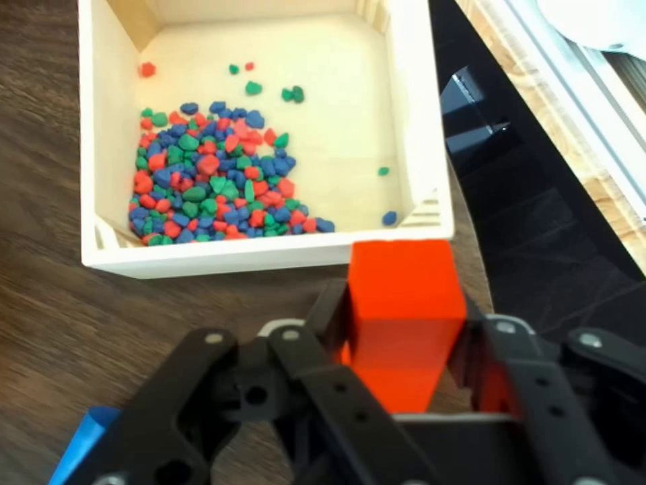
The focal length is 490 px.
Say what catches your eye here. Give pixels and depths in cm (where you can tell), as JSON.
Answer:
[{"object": "blue cylinder", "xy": [83, 440]}, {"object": "orange block", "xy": [406, 279], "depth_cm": 14.8}, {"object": "wooden tray", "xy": [241, 258], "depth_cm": 18.6}]

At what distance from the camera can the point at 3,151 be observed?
0.240 meters

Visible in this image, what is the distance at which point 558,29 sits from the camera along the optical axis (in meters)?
0.514

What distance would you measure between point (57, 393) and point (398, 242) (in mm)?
175

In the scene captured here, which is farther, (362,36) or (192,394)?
(362,36)

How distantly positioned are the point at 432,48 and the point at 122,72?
13.4 centimetres

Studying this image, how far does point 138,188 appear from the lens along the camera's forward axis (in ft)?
0.709

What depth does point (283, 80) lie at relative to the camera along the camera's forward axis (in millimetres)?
247

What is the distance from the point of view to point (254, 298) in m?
0.233

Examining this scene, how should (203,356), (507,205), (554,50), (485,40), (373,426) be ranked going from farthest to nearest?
(507,205)
(485,40)
(554,50)
(203,356)
(373,426)

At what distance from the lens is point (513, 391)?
103 millimetres

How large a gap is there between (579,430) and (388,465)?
0.035 metres

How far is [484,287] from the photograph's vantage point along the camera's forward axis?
9.39 inches

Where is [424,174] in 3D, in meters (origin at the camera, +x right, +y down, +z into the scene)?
(0.039, -0.026, 0.191)

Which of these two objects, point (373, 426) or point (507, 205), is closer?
point (373, 426)

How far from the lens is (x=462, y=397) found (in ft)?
0.749

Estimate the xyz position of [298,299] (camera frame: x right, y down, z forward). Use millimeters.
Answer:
(-12, 27, 234)

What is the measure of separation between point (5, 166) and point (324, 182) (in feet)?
0.521
